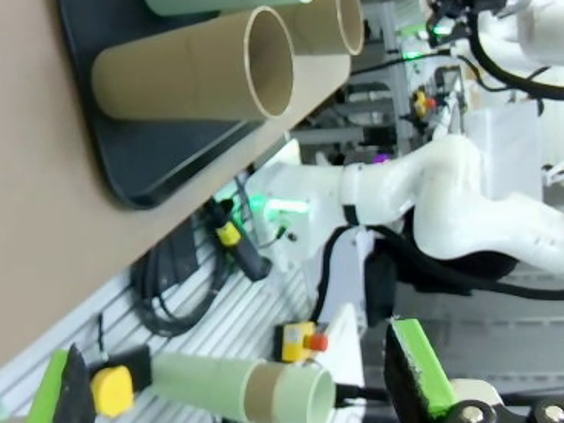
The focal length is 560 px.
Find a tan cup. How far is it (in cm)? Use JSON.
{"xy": [224, 68], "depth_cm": 39.2}
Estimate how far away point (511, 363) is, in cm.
319.9
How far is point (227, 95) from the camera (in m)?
0.401
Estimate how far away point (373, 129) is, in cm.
261.4
